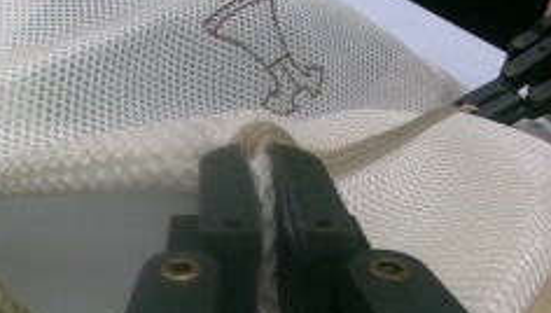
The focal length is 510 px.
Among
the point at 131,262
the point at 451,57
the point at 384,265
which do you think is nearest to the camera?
the point at 384,265

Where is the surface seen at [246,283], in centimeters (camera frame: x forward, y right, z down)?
(8.1, -0.5, 2.0)

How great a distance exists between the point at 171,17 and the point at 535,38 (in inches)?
8.76

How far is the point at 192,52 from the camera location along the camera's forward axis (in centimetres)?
25.8

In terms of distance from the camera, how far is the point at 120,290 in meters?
0.220

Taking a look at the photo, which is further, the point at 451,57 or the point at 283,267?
the point at 451,57

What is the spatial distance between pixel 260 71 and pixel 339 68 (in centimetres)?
5.7

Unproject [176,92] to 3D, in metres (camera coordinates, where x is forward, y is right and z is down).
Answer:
(0.248, -0.050, -0.032)

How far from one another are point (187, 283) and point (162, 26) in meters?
0.205

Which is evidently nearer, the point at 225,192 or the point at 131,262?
the point at 225,192

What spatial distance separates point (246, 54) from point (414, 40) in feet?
0.833

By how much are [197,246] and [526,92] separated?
307mm

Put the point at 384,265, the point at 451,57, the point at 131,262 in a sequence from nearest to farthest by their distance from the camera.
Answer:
1. the point at 384,265
2. the point at 131,262
3. the point at 451,57

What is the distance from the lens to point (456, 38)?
0.517 m

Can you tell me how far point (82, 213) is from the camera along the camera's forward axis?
24.2cm

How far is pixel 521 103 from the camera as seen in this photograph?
31.8cm

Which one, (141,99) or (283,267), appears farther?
(141,99)

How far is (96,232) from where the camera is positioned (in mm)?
237

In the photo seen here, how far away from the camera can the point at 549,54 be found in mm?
325

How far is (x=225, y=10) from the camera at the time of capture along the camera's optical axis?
27.5cm

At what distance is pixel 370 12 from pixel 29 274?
0.393m

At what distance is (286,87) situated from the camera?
0.287 metres

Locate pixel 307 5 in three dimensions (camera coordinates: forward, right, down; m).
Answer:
(0.313, 0.018, -0.091)
